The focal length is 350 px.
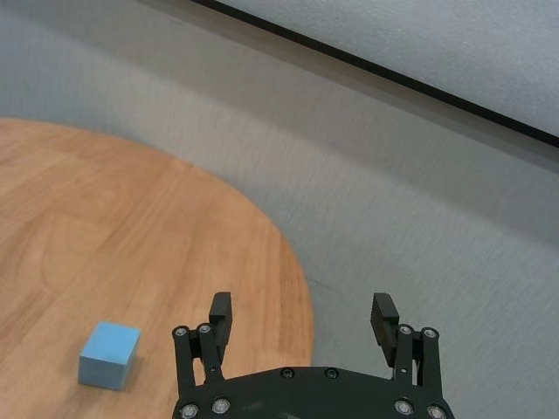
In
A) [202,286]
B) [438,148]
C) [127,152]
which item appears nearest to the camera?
[202,286]

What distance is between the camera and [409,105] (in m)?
0.469

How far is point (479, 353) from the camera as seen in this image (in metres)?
0.593

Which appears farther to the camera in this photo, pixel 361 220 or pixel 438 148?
pixel 361 220

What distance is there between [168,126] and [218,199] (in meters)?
0.169

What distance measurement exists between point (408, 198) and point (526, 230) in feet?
0.559

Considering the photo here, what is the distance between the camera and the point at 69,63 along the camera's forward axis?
577 millimetres

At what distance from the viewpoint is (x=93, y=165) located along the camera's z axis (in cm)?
48.2

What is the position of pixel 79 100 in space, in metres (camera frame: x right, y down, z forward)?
(-0.353, -0.195, 0.601)

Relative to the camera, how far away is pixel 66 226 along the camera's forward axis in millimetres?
361

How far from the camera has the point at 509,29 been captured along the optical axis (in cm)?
40.1

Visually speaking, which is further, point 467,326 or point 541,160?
point 467,326

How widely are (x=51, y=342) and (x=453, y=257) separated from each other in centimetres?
52.7

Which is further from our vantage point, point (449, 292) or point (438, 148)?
point (449, 292)

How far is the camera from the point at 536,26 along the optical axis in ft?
1.291

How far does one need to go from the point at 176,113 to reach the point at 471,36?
1.411 feet

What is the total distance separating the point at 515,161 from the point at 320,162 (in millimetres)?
267

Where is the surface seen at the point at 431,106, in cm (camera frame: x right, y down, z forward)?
(20.5, -14.2, 46.2)

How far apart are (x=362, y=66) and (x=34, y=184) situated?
1.403 feet

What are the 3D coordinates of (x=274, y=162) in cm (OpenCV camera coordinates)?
(-0.8, -7.8, 55.3)

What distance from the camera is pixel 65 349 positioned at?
9.95 inches

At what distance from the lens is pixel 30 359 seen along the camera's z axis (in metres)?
0.239

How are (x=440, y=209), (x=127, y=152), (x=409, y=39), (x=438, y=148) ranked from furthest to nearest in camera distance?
(x=127, y=152) → (x=440, y=209) → (x=438, y=148) → (x=409, y=39)
